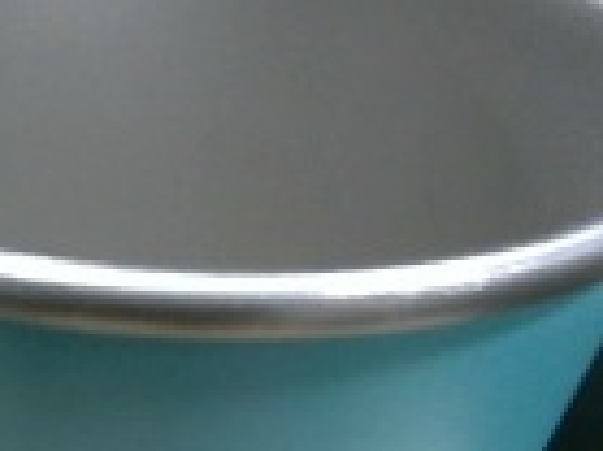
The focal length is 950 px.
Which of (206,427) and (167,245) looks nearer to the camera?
(206,427)

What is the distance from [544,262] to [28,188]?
8.2 centimetres

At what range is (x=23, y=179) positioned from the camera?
119 millimetres

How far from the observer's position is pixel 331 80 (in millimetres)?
115

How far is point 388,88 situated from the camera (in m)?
0.11

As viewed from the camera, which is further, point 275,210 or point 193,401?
point 275,210

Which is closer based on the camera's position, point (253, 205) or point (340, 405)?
point (340, 405)

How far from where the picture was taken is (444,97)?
104mm

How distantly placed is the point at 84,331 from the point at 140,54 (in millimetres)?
80

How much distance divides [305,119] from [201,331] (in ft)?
0.24

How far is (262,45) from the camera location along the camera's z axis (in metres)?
0.12

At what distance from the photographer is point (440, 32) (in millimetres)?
103

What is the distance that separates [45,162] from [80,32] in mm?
18

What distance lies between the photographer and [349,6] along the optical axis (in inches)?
4.33

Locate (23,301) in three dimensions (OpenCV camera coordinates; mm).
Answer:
(-14, 4, 45)

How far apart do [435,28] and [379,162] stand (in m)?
0.02

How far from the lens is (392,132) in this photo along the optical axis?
0.360ft

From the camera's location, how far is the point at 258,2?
0.12 meters

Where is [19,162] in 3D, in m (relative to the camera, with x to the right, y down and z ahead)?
(-0.036, -0.008, 0.118)

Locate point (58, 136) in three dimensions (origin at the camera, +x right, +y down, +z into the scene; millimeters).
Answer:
(-32, -12, 120)
